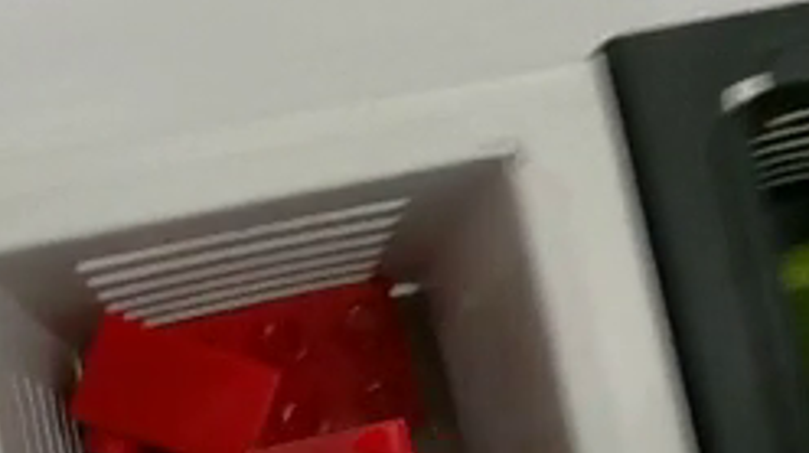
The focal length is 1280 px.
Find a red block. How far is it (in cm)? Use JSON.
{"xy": [158, 389], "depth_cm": 21.8}
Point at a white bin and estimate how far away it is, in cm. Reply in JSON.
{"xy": [484, 193], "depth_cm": 19.0}
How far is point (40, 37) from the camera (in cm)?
30.0
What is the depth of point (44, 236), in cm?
16.8
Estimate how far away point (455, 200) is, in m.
0.195
